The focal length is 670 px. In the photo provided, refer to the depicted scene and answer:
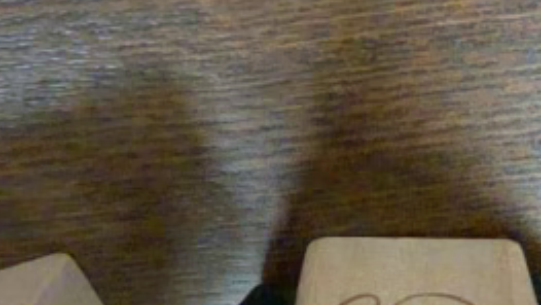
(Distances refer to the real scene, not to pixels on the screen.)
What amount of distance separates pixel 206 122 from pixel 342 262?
0.025 metres

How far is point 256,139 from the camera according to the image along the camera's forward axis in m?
0.090

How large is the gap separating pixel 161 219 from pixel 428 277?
0.037 m

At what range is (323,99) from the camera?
0.086m

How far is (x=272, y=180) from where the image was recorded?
92mm

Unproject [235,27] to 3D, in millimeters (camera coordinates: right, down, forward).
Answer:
(-4, -15, 83)

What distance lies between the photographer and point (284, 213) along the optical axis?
0.094 meters

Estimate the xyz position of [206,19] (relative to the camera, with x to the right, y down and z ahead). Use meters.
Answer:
(-0.007, -0.016, 0.083)

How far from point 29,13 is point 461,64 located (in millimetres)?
53

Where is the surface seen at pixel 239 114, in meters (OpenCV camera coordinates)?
(-0.004, -0.005, 0.088)

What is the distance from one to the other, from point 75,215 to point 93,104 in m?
0.017

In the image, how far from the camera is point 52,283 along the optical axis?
9.5cm

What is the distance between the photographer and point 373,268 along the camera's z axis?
0.087 m

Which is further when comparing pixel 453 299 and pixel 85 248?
pixel 85 248

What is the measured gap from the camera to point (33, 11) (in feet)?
0.282

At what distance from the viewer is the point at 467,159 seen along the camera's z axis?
0.087 m

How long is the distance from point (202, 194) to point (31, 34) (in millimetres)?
29

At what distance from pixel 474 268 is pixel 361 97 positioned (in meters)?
0.026

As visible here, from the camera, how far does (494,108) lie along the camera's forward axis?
83mm
